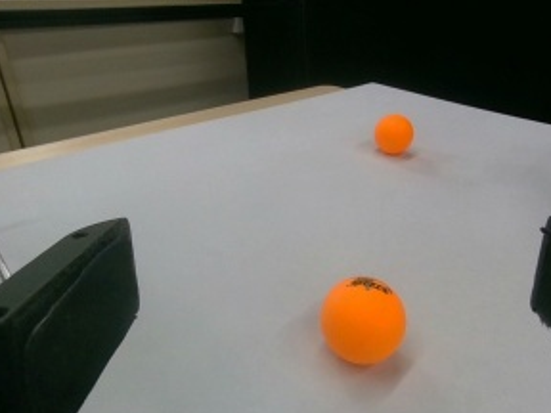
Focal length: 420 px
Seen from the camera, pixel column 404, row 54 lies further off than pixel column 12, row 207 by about 73.6 cm.
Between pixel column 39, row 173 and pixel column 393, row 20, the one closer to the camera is pixel column 39, row 173.
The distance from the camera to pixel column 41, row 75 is 136.1 cm.
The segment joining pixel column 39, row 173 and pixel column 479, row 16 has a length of 89.9 cm.
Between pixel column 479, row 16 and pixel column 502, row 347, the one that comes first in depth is pixel column 502, row 347.
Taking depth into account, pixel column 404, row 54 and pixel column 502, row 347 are 99.4 cm apart.
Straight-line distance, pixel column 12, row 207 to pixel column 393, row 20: 102.4 cm.
